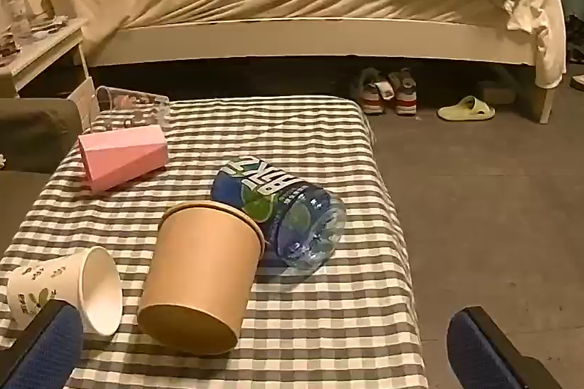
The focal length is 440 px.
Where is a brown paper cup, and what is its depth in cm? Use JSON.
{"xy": [209, 249], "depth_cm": 29.9}
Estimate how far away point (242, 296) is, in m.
0.30
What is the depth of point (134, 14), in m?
1.47
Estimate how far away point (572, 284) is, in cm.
90.5
